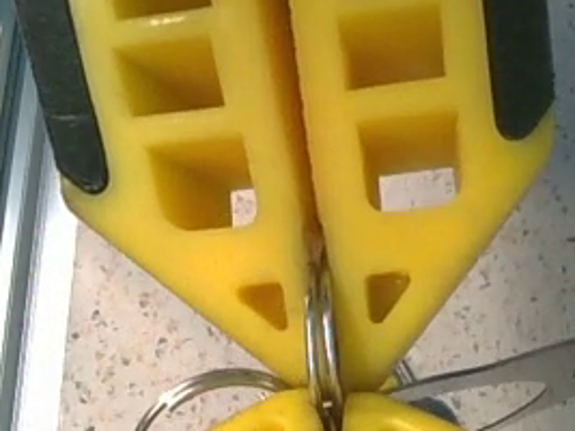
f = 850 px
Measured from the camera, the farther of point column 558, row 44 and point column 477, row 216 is point column 558, row 44.
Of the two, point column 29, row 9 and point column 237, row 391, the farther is point column 237, row 391.
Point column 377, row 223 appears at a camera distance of 0.091 meters.
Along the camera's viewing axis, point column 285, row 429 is 0.085 meters out.
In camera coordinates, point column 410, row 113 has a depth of 0.086 meters.
